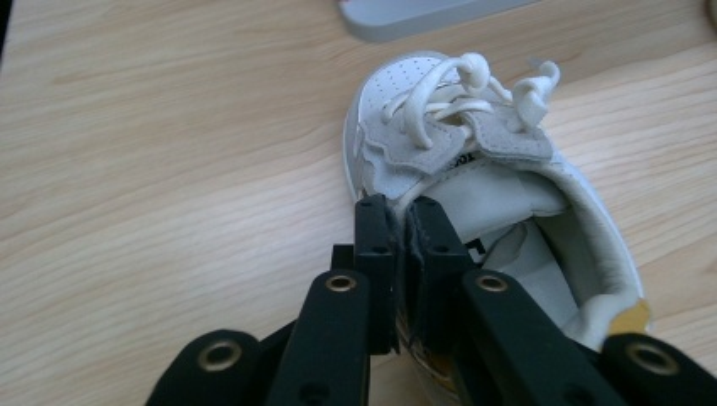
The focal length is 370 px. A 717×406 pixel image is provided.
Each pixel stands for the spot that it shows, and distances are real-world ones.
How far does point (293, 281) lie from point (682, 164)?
193mm

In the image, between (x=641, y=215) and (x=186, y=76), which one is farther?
(x=186, y=76)

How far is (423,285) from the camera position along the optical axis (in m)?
0.079

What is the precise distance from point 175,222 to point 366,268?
0.140 m

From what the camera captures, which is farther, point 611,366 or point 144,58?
point 144,58

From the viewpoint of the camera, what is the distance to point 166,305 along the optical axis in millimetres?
164

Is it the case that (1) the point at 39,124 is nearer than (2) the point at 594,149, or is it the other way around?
(2) the point at 594,149

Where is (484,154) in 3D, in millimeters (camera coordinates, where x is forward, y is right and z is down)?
(113, 39, -15)

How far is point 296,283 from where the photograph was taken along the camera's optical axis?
0.538 feet

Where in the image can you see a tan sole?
[629, 318]

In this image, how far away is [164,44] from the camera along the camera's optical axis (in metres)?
0.241

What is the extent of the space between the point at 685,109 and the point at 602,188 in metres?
0.070

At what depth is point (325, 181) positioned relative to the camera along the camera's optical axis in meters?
0.186

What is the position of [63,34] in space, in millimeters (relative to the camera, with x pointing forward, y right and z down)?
(253, -205, -117)

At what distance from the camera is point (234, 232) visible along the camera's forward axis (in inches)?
6.98

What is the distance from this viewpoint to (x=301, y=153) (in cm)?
19.5

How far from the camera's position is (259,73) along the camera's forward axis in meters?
0.223

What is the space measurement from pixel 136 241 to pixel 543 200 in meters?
0.179
